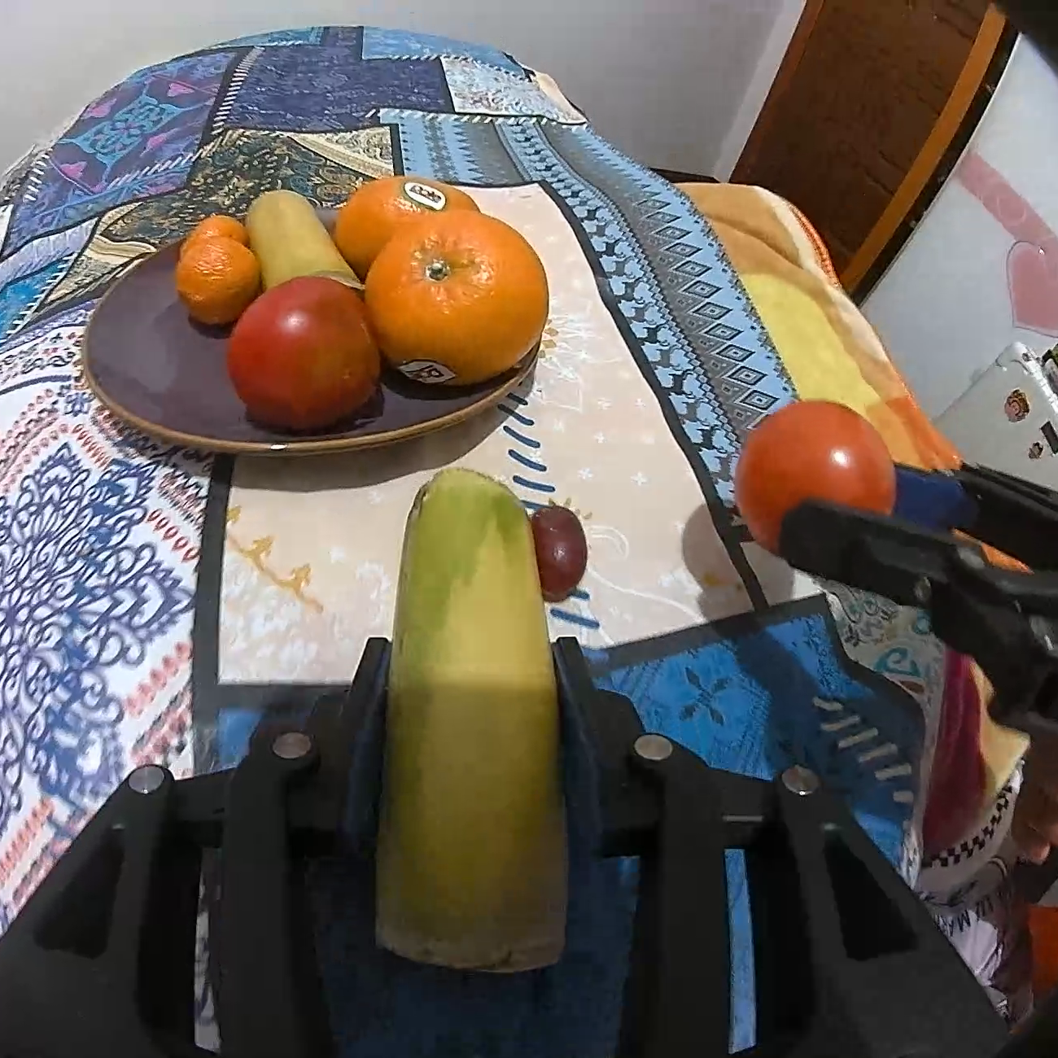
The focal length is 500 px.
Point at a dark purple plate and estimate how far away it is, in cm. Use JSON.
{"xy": [148, 358], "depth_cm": 15.5}
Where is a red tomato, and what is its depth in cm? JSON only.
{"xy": [304, 351], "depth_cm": 12.3}
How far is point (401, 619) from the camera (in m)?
0.107
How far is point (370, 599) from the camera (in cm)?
13.4
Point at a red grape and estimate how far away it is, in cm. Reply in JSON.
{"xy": [560, 549], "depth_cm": 13.9}
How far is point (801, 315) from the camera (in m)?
0.233
